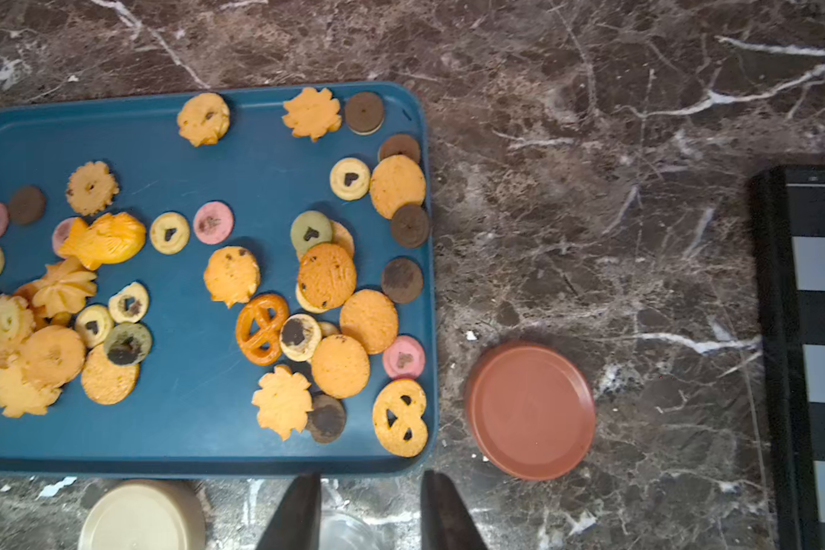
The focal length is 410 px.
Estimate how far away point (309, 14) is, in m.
0.345
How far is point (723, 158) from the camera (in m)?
0.298
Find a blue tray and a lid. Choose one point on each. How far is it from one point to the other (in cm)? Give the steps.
Blue tray: at (182, 430), depth ≈ 30.0 cm
Lid: at (528, 392), depth ≈ 26.9 cm
Gap in the image plane ≈ 24.6 cm
Depth gap = 30.0 - 26.9 = 3.1 cm
Straight-line distance = √(gap in the image plane² + depth gap²) = √(24.6² + 3.1²) = 24.8 cm
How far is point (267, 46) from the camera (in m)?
0.344
